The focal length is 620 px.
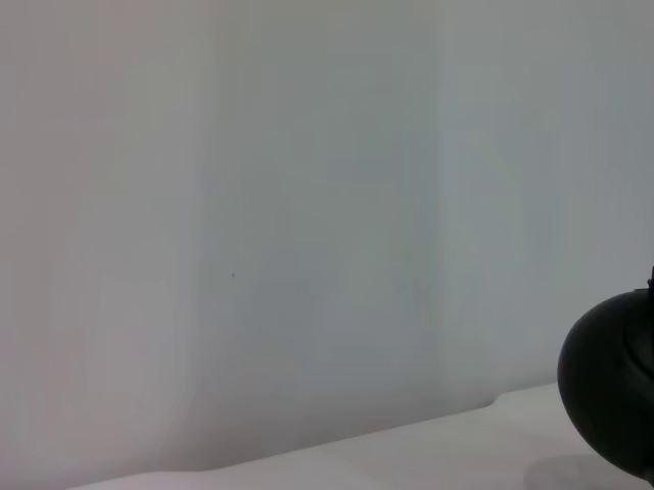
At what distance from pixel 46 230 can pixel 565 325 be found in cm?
58.1

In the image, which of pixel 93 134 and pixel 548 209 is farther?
pixel 548 209

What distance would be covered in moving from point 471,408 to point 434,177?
25.7 cm

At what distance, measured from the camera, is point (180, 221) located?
1.666ft

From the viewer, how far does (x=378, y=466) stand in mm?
509

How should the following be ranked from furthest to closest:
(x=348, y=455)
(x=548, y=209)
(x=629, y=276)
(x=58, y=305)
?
(x=629, y=276) → (x=548, y=209) → (x=348, y=455) → (x=58, y=305)

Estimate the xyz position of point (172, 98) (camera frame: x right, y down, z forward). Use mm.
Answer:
(-118, -119, 498)

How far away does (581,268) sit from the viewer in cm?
75.6

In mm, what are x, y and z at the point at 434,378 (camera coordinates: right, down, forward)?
(120, 137, 654)

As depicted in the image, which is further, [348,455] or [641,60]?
[641,60]

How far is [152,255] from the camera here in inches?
19.65

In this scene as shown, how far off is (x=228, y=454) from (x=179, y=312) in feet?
0.440

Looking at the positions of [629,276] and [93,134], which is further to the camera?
[629,276]

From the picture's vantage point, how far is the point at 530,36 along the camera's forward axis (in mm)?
686

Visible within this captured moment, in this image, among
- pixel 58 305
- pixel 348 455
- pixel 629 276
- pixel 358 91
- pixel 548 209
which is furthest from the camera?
pixel 629 276

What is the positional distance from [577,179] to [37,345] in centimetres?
60.3

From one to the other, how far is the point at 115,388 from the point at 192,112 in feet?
0.749

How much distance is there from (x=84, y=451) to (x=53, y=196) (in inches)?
7.76

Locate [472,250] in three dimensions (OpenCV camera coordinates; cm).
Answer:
(16.3, 0.3, 66.8)

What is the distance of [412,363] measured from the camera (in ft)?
2.093

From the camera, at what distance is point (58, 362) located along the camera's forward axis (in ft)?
1.545

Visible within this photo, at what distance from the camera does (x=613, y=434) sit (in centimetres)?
30.9

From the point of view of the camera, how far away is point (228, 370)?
53.7cm
